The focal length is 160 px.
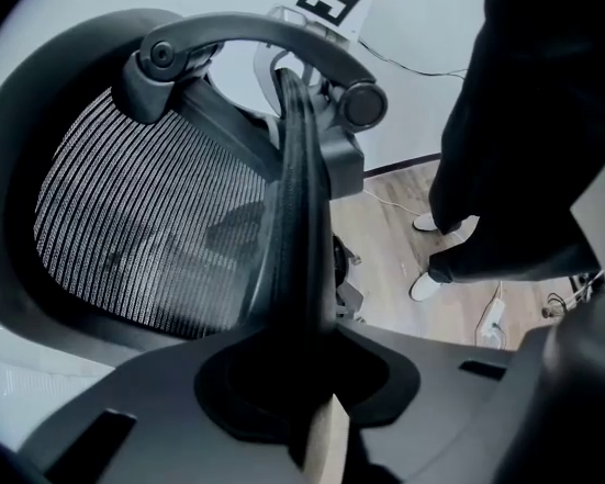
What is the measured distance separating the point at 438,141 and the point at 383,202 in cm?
65.9

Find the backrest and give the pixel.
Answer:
(153, 229)

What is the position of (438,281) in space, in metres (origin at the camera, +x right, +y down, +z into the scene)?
(0.742, 0.214, 0.738)

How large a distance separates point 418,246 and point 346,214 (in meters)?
0.53

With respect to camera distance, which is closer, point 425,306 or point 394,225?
point 425,306

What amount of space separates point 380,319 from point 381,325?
3.2 cm

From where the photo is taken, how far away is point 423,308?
77.5cm

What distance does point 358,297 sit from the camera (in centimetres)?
55.8

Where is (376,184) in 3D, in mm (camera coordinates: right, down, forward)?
(557, -437, 1162)

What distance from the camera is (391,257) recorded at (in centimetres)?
94.7

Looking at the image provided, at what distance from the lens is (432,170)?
1028mm

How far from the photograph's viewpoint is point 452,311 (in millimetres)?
699

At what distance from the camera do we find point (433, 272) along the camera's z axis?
0.74 metres

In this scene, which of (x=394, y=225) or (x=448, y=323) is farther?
(x=394, y=225)

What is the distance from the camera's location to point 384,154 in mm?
1029

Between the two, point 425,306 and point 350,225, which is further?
point 350,225

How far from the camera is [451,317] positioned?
2.261 ft

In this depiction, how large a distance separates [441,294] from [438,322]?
158mm
